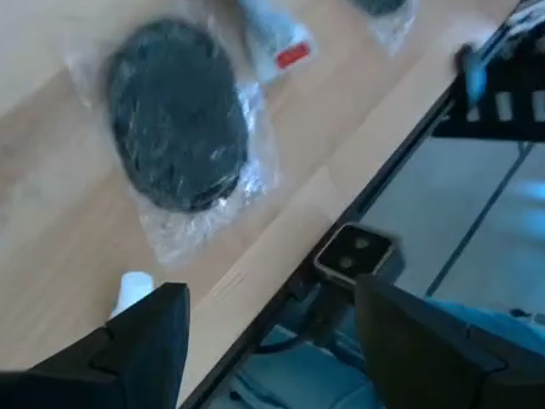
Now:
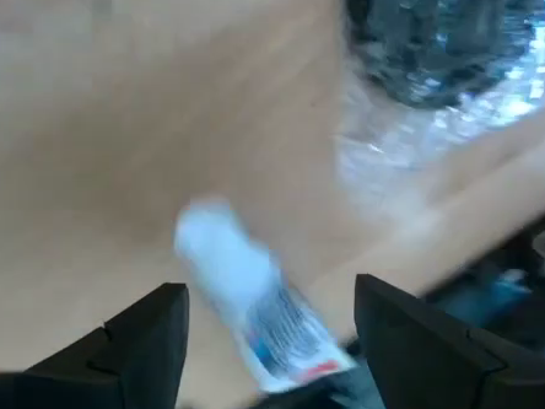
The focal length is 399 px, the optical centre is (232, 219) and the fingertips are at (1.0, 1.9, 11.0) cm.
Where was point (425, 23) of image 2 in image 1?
[172, 171]
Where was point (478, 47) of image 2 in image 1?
[208, 176]
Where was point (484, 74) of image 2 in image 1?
[223, 187]
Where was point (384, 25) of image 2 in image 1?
[151, 176]
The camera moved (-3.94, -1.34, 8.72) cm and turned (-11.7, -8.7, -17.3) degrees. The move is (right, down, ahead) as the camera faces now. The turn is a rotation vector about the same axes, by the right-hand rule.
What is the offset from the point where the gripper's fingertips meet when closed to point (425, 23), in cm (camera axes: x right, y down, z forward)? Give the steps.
Match in image 1: (172, 171)
Lens distortion: small
Corrected for the turn = (172, 171) rotated by (11.7, 8.7, 17.3) degrees = (261, 80)
Parallax in x = 261 - 425 = -164 px
Pixels from centre = 261 - 232 = 29 px
Depth = (focal length × move right - pixels from centre × move ahead) / parallax = (399 × (-3.94) - 29 × 8.72) / (-164) = (-1572.06 - 252.88) / (-164) = -1824.94 / (-164) = 11.1 cm
Right of the camera = (x - centre x) × depth / focal length = (425 - 232) × 11.1 / 399 = 5.4 cm
Down from the camera = (y - centre y) × depth / focal length = (23 - 219) × 11.1 / 399 = -5.5 cm
Offset = (right, down, depth) - fingertips = (5.4, -5.5, 11.1) - (1.0, 1.9, 11.0) = (4.4, -7.4, 0.1) cm
Would closing now pinch that exact spot? no
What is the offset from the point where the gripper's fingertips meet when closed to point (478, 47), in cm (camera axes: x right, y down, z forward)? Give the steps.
Match in image 1: (208, 176)
Lens distortion: small
Corrected for the turn = (208, 176) rotated by (11.7, 8.7, 17.3) degrees = (296, 95)
Parallax in x = 296 - 478 = -182 px
Pixels from centre = 296 - 232 = 64 px
Depth = (focal length × move right - pixels from centre × move ahead) / parallax = (399 × (-3.94) - 64 × 8.72) / (-182) = (-1572.06 - 558.08) / (-182) = -2130.14 / (-182) = 11.7 cm
Right of the camera = (x - centre x) × depth / focal length = (478 - 232) × 11.7 / 399 = 7.2 cm
Down from the camera = (y - centre y) × depth / focal length = (47 - 219) × 11.7 / 399 = -5.0 cm
Offset = (right, down, depth) - fingertips = (7.2, -5.0, 11.7) - (1.0, 1.9, 11.0) = (6.2, -6.9, 0.7) cm
Would closing now pinch that exact spot? no
